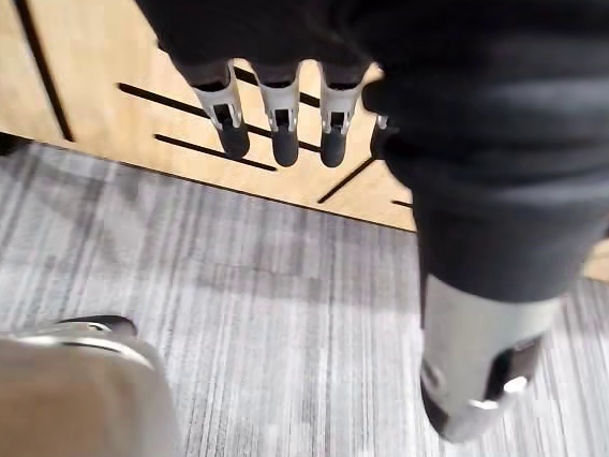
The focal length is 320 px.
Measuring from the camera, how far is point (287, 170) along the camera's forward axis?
549 mm

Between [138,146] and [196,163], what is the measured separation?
0.281 feet

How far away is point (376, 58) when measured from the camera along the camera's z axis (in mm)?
63

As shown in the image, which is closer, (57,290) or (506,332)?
(506,332)

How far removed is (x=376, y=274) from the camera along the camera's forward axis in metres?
0.793

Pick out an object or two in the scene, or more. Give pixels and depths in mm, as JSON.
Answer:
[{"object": "wooden stand", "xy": [75, 68], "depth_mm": 375}]

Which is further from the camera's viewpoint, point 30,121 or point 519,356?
point 30,121

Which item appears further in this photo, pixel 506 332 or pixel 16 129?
pixel 16 129

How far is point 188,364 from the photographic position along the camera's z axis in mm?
567

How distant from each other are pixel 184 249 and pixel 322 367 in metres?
0.363

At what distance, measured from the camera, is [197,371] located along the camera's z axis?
568 mm

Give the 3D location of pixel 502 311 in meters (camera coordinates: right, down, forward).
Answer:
(0.044, 0.018, 0.069)

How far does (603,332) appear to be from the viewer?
1.084 meters

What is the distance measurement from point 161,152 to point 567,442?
1.244 metres

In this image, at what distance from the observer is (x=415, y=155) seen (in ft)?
0.218

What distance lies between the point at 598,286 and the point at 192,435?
1459 millimetres

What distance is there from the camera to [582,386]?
0.949 m

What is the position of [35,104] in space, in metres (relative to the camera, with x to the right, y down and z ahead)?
(-0.350, -0.161, 0.443)
